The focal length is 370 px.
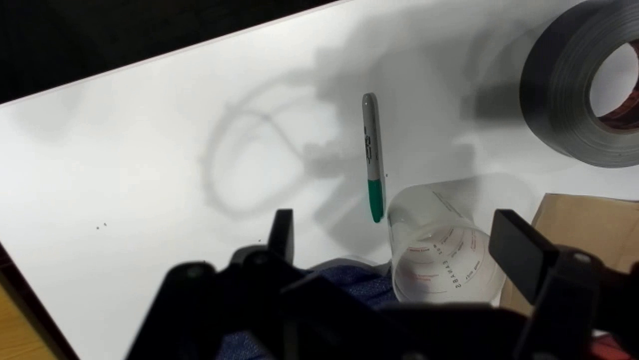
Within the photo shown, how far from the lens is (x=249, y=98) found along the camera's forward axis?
364 millimetres

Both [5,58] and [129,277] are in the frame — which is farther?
[5,58]

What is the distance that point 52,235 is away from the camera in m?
0.42

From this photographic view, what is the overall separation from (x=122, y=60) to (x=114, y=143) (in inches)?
31.99

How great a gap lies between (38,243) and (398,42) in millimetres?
459

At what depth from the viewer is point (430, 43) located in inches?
13.62

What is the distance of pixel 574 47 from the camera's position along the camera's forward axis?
30.3cm

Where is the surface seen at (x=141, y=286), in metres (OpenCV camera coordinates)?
(-0.222, 0.130, 0.451)

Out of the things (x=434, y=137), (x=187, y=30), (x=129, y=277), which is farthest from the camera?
(x=187, y=30)

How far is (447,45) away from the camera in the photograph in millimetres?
347

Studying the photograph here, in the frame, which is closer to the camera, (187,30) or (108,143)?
(108,143)

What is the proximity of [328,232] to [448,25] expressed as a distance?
0.25 meters

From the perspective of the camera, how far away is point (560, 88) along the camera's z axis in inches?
12.28

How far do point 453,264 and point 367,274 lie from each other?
0.316 ft

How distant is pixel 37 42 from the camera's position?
102.7 centimetres

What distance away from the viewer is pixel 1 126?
1.231ft

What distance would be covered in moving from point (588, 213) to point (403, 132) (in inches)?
9.32

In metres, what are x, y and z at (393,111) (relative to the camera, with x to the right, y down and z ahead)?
(0.072, -0.070, 0.370)

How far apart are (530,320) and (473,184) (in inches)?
13.53

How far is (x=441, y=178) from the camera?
0.40 m

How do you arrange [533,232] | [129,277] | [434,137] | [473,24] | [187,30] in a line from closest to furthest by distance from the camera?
[533,232], [473,24], [434,137], [129,277], [187,30]

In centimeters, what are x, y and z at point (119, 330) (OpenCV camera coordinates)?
(-26.5, 19.6, 47.9)

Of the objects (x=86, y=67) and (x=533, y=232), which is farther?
(x=86, y=67)
